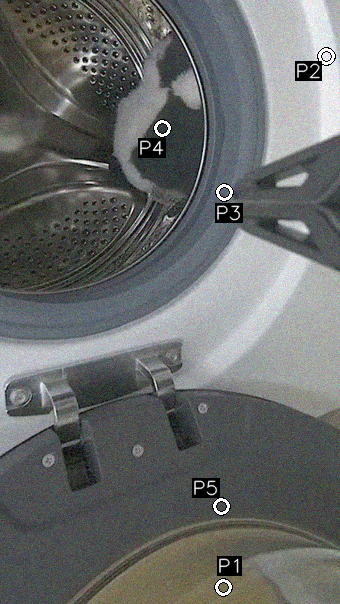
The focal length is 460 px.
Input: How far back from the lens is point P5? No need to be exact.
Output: about 34 centimeters
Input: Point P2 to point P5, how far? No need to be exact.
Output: about 39 centimeters
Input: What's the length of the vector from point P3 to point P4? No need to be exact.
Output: about 17 centimeters
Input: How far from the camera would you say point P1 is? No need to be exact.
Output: about 25 centimeters
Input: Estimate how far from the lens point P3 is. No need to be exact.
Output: about 42 centimeters
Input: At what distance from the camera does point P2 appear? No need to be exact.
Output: about 39 centimeters
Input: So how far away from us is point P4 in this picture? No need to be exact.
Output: about 53 centimeters
